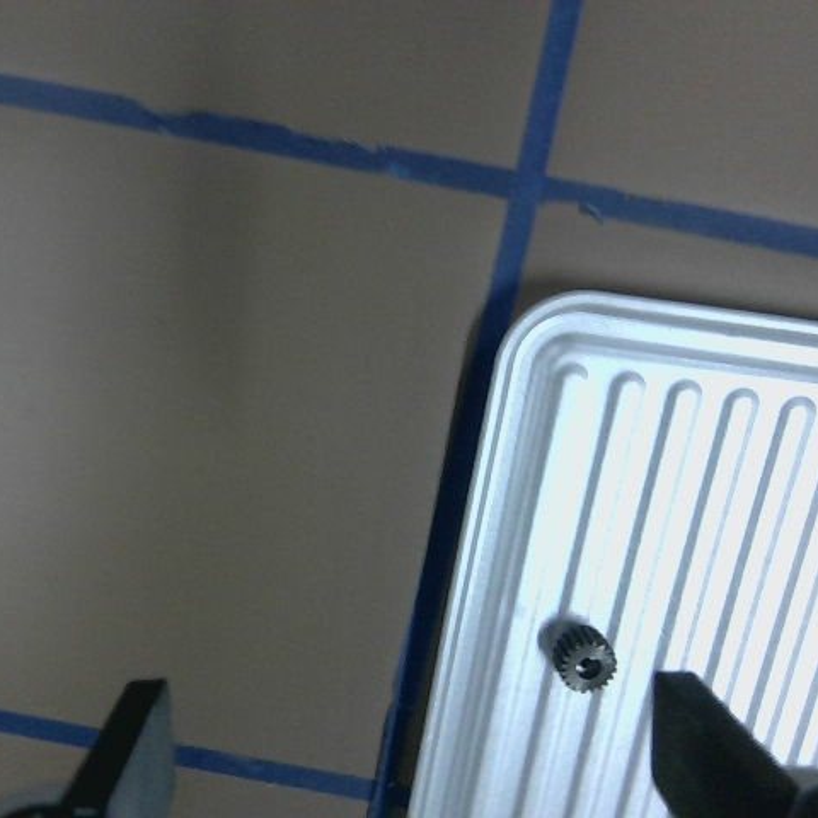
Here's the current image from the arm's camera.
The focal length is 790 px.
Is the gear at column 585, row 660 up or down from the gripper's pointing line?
It's down.
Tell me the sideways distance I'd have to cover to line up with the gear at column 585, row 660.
3.0 inches right, more or less.
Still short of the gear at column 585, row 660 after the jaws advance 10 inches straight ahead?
no
